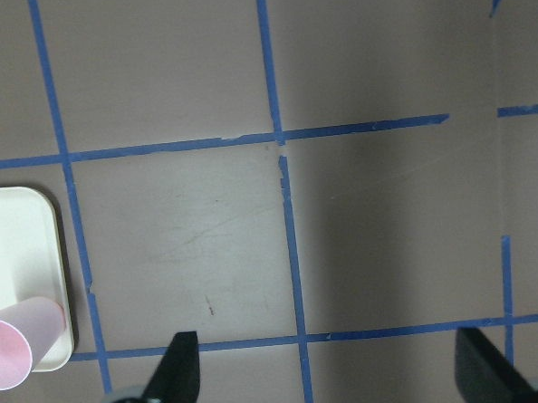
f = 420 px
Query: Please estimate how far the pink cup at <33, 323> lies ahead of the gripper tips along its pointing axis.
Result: 28.6 cm.
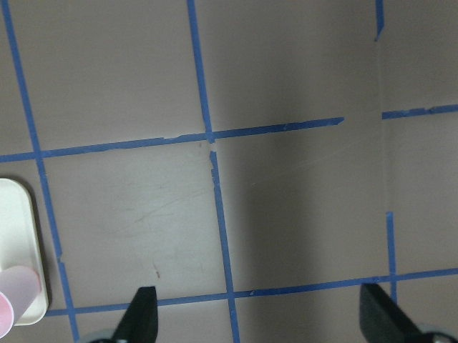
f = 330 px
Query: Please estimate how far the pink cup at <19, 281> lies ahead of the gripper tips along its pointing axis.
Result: 26.8 cm.
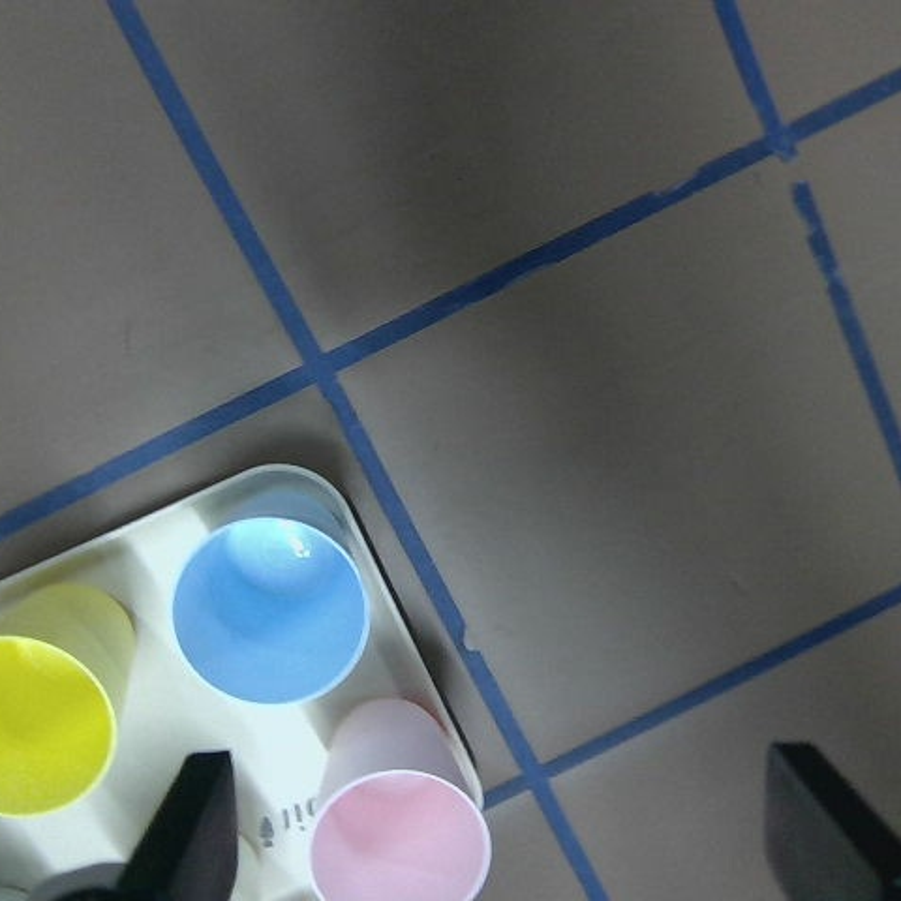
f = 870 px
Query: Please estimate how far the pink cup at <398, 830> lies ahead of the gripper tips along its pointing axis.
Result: 23.9 cm.
